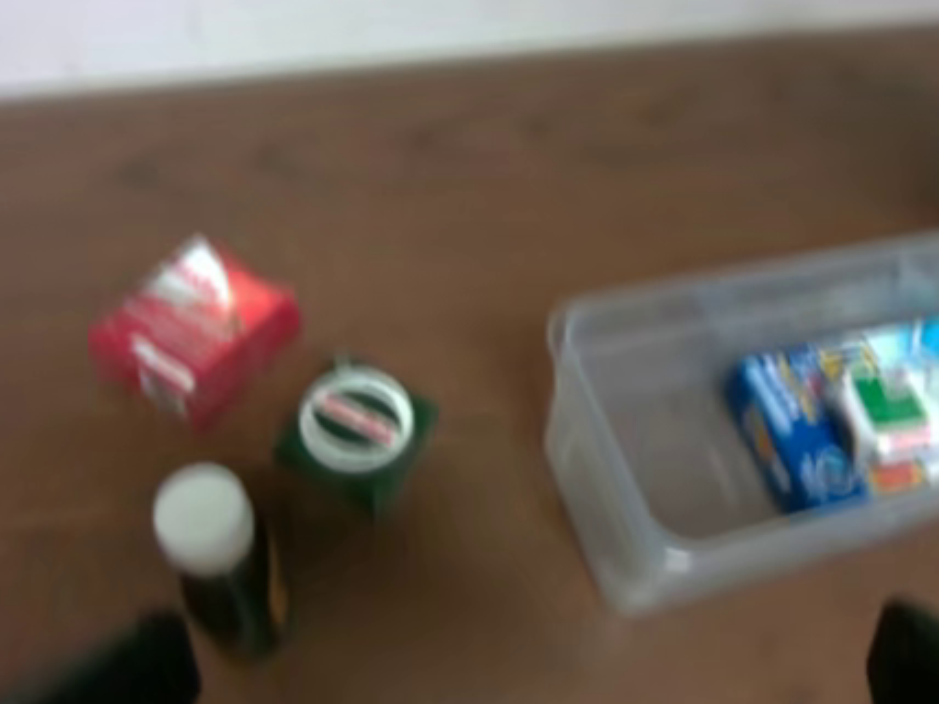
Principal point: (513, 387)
Q: vector from the fingertips to the bottle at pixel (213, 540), camera axes (x right, y down, z forward), in centimeters?
A: (-9.9, 1.8, 14.2)
Q: Tell me the x, y, z offset in centimeters from the gripper's fingertips to the red packet, along camera axes x right, y down, z forward.
A: (-16.2, -6.8, 28.0)
